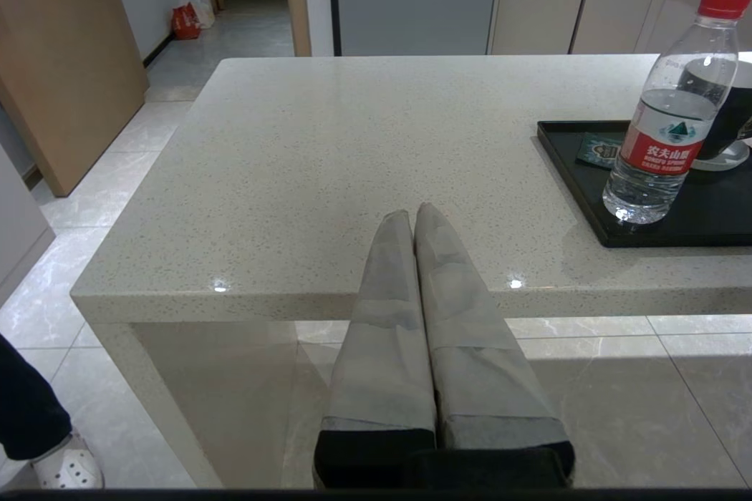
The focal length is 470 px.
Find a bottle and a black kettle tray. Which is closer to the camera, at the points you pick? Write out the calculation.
Bottle: at (692, 75), depth ~ 39.5 cm
Black kettle tray: at (749, 205), depth ~ 52.3 cm
Depths: 39.5 < 52.3
Closer: bottle
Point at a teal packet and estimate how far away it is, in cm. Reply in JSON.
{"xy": [599, 148], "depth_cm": 61.1}
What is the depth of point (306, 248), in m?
0.475
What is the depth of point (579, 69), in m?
0.850
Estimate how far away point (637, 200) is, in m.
0.480
